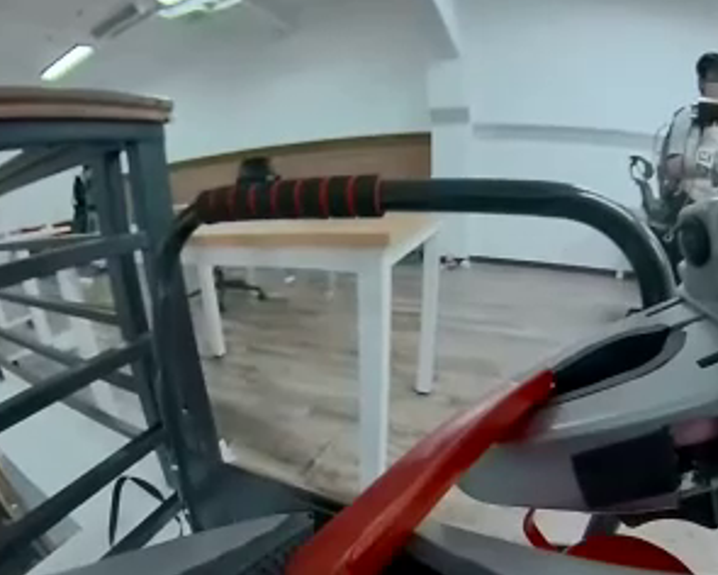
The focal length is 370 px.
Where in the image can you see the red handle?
[412, 500]

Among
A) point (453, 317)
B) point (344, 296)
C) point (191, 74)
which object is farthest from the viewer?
point (191, 74)

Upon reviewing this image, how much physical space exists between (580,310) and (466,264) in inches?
68.39

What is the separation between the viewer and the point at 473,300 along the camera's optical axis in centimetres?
295.5

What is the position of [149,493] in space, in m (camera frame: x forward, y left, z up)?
(0.810, 0.561, -0.548)

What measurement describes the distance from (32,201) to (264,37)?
4.164 m

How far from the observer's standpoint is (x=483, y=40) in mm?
3643

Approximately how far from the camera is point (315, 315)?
2649mm

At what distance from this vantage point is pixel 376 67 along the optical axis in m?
4.158

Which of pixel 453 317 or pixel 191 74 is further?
pixel 191 74

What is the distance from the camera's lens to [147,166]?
1.848 feet

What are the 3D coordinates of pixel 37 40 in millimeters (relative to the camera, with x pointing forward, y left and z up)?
(3644, 4326, 3628)

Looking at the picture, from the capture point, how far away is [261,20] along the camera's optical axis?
4.311 m

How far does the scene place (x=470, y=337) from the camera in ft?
7.178

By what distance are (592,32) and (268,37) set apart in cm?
384.4

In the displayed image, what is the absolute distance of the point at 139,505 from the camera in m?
0.800

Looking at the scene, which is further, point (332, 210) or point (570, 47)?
point (570, 47)

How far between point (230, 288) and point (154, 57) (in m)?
4.589
